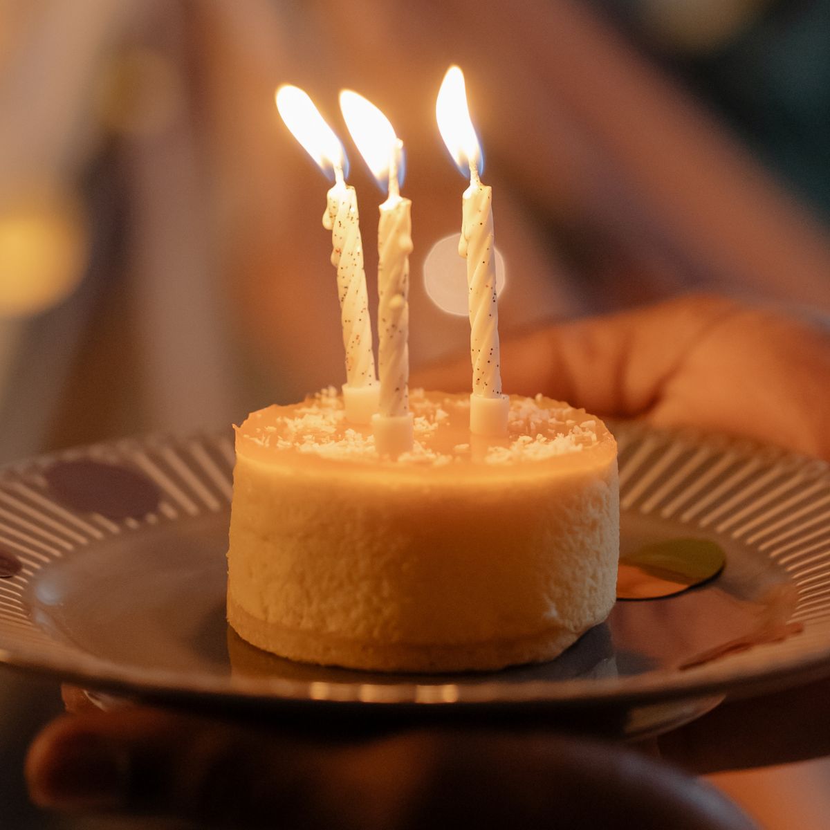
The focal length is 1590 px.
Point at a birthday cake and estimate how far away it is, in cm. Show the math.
Pixel: (423, 535)
Edges: (231, 542), (615, 528)
Apparent span = sqrt((615 - 231)^2 + (542 - 528)^2) = 384 px
Actual span: about 7.9 cm
Distance = focal length * actual span / apparent span = 1590 * 7.9 / 384 = 32.7 cm
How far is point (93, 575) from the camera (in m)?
0.37
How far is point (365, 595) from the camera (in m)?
0.32
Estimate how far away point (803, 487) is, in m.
0.40
